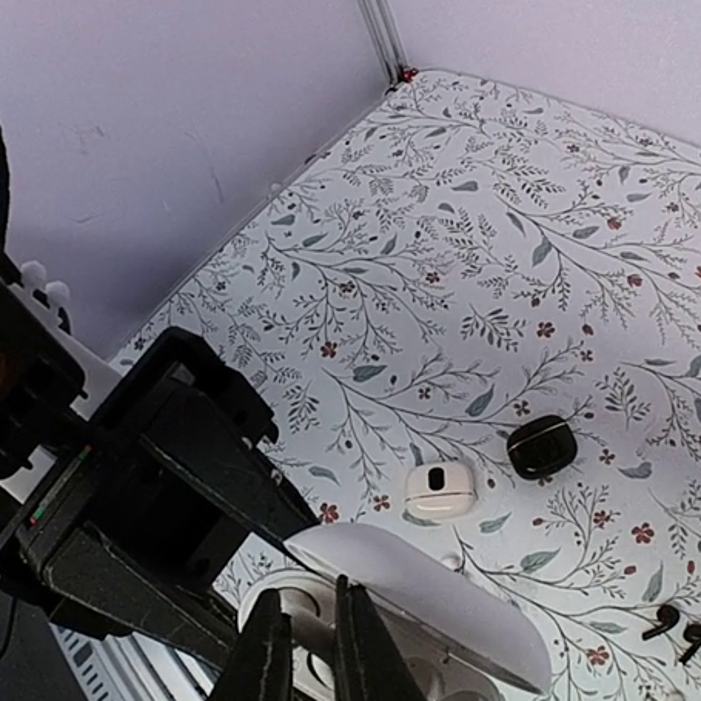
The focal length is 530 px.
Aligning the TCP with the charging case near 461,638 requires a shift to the right.
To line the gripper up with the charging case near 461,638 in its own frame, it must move 0.3 centimetres down.
